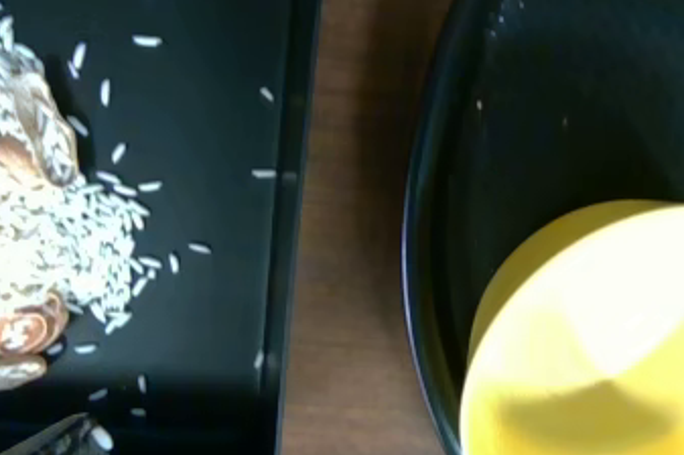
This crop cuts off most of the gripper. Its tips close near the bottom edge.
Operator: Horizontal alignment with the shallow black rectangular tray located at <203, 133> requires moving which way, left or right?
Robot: For alignment with the shallow black rectangular tray located at <203, 133>, the direction of travel is left.
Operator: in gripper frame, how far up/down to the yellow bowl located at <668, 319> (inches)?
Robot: The gripper's vertical error to the yellow bowl located at <668, 319>, expressed in its own frame, is 2.3 inches down.
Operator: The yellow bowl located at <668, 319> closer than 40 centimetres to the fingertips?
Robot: Yes.
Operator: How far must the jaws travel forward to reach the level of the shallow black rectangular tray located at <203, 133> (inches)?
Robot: The shallow black rectangular tray located at <203, 133> lies ahead of the gripper tips, along the gripper axis, by 4.6 inches.
